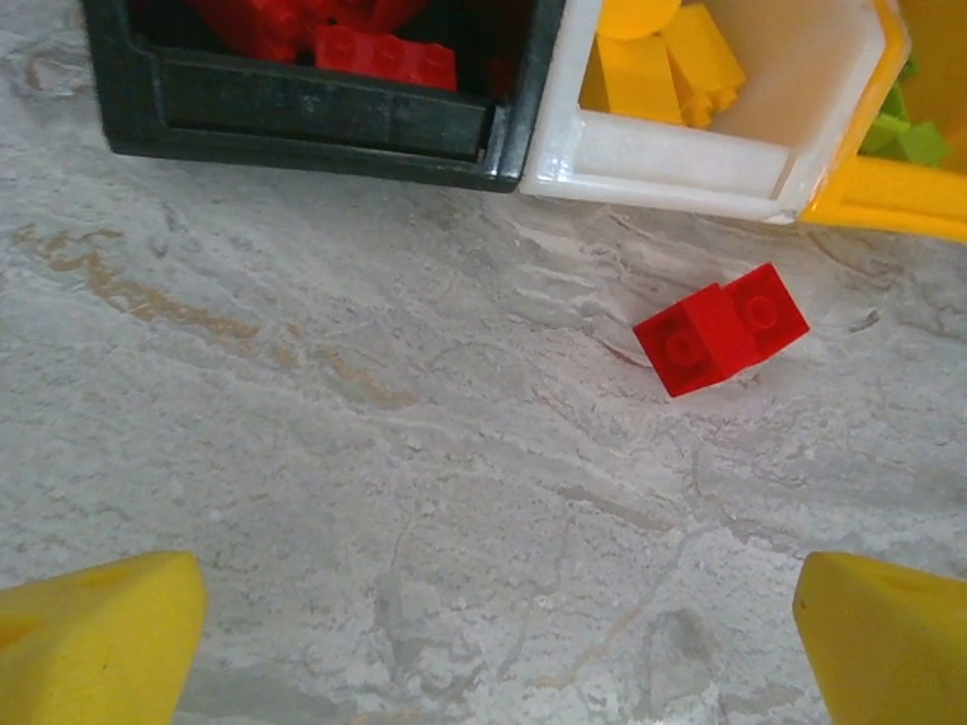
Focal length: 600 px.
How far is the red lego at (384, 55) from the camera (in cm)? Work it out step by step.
True size ≈ 4.7 cm
Edges: (316, 44), (455, 68)
Size in pixels = √((455 - 316)² + (68 - 44)²) = 141 px
Depth = focal length × true size / size in pixels = 600 × 4.7 / 141 = 20.0 cm
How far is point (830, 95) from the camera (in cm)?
21.2
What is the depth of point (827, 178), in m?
0.23
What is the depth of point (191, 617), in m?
0.09
